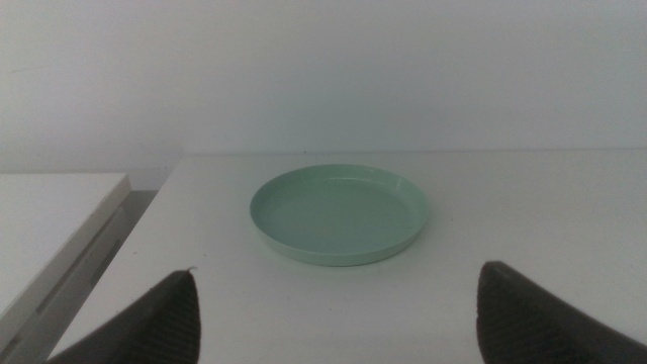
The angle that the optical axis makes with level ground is 27°.
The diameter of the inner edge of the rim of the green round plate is 17 centimeters.
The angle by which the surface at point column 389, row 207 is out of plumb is 89°.
